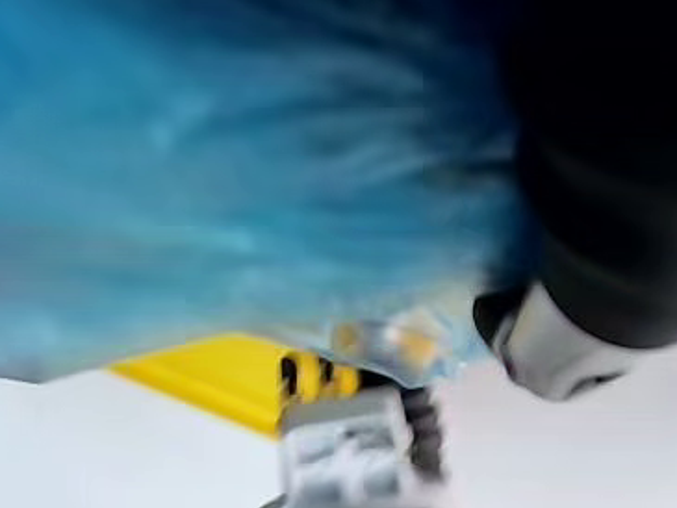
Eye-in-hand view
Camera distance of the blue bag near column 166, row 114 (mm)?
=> 87mm
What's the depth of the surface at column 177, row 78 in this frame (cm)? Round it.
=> 8cm
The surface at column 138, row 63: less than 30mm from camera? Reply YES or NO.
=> NO
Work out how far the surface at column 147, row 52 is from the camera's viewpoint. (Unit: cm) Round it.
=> 8cm
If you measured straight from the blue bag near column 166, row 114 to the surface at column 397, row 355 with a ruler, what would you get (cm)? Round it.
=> 9cm
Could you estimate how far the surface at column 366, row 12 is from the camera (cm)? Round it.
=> 8cm
